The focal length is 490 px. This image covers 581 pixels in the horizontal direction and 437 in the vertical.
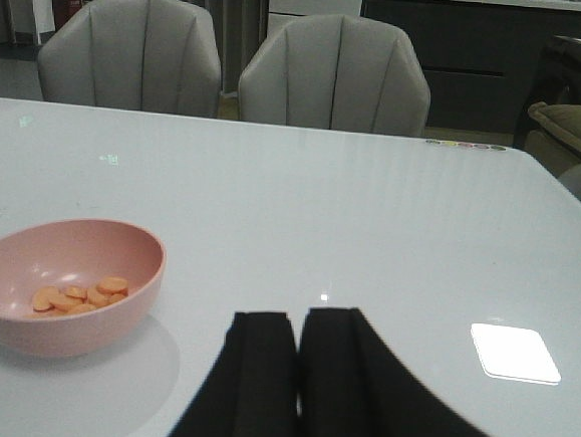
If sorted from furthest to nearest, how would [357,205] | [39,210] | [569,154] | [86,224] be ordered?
[569,154] > [357,205] > [39,210] > [86,224]

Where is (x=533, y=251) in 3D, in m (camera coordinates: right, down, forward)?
(0.267, 0.036, 0.551)

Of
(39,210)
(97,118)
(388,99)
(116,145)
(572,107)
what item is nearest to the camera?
(39,210)

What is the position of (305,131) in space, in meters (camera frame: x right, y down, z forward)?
(0.027, -0.158, 0.890)

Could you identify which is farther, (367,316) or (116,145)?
(116,145)

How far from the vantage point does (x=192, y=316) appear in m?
0.403

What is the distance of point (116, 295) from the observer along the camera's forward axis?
38.8cm

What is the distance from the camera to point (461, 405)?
13.53 inches

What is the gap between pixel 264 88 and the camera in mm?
1242

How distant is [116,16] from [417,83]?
2.677 feet

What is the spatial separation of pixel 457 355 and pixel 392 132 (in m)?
0.920

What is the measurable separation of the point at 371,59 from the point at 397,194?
0.708m

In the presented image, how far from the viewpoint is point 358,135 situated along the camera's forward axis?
88.8 centimetres

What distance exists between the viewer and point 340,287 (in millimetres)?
456

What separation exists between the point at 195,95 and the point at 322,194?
767mm

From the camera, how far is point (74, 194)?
586 millimetres

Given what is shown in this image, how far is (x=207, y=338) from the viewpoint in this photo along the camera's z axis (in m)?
0.381

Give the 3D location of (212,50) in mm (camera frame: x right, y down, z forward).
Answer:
(-202, -433, 1274)

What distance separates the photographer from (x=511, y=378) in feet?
1.221

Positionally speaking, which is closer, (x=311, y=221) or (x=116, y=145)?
(x=311, y=221)

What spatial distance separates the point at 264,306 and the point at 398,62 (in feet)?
3.185

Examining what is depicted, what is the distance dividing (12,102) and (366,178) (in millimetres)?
660

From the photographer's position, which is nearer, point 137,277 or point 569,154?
point 137,277
